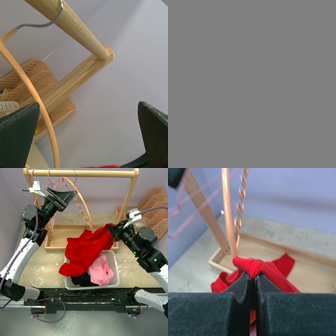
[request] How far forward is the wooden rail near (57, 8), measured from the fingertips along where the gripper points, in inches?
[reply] 3.3 inches
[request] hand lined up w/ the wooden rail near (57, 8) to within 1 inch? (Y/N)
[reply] N
